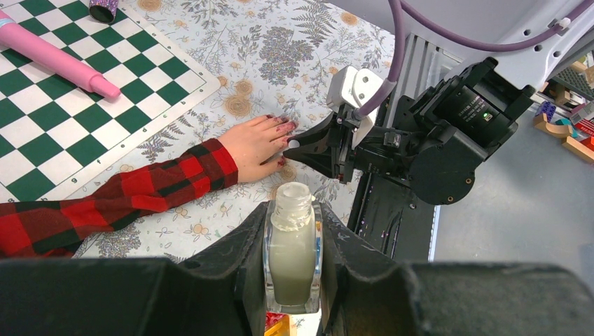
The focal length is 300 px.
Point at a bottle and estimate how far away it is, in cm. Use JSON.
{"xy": [293, 218], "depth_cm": 10.5}
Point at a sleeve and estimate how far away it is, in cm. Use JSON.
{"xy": [46, 227], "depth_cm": 31.0}
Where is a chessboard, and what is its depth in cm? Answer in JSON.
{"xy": [68, 131], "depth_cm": 41.1}
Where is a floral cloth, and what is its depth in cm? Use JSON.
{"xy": [275, 45], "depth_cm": 58.5}
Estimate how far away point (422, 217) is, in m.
0.499
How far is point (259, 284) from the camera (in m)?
0.100
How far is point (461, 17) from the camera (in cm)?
65.2
